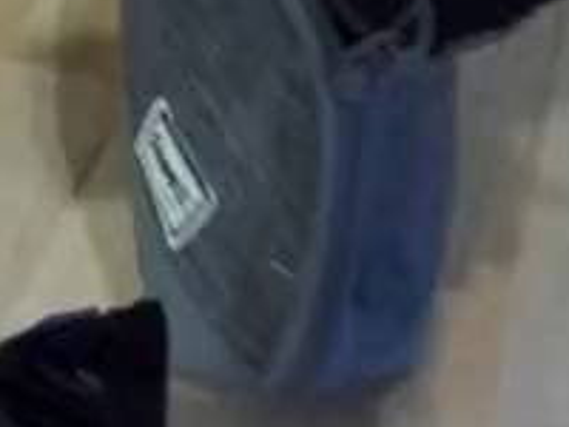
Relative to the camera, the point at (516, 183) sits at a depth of 34.6 centimetres.
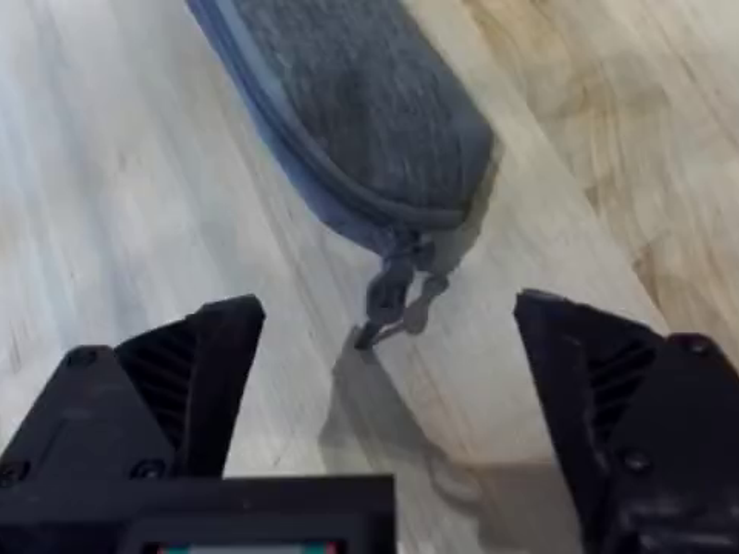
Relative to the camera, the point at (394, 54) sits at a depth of 21.4 centimetres.
